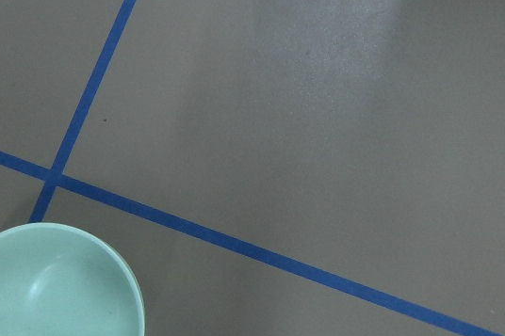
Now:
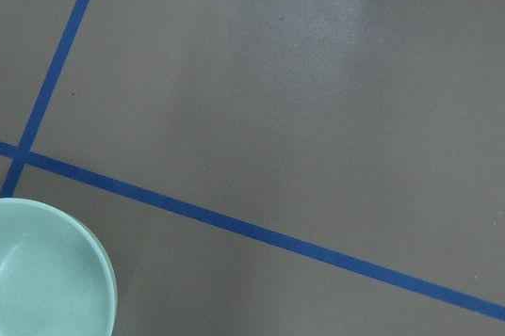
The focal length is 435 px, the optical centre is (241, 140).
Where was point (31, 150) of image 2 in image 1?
[63, 173]
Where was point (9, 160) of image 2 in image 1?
[41, 183]
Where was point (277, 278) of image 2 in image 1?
[298, 306]
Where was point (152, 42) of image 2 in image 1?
[182, 73]
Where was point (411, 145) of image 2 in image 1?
[431, 179]
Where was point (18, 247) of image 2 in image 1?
[49, 268]
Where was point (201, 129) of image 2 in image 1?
[227, 158]
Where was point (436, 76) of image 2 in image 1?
[457, 113]
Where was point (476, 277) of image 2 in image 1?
[492, 311]
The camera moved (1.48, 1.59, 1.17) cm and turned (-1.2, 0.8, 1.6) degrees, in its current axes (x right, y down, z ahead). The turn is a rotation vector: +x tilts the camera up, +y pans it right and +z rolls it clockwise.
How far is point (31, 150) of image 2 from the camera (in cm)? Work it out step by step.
In image 1: (63, 173)
Lens distortion: small
Corrected for the turn = (63, 173) rotated by (1.2, -0.8, -1.6) degrees = (57, 169)
Shift in x = 57 - 31 = 26 px
Pixels from centre = 57 - 241 = -184 px
Depth = (focal length · move right - pixels from centre · move ahead) / shift = (435 · 1.48 - (-184) · 1.17) / 26 = (643.8 - (-215.28)) / 26 = 859.08 / 26 = 33.0 cm
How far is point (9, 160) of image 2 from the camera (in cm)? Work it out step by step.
In image 1: (41, 183)
Lens distortion: small
Corrected for the turn = (41, 183) rotated by (1.2, -0.8, -1.6) degrees = (35, 180)
Shift in x = 35 - 9 = 26 px
Pixels from centre = 35 - 241 = -206 px
Depth = (focal length · move right - pixels from centre · move ahead) / shift = (435 · 1.48 - (-206) · 1.17) / 26 = (643.8 - (-241.02)) / 26 = 884.82 / 26 = 34.0 cm
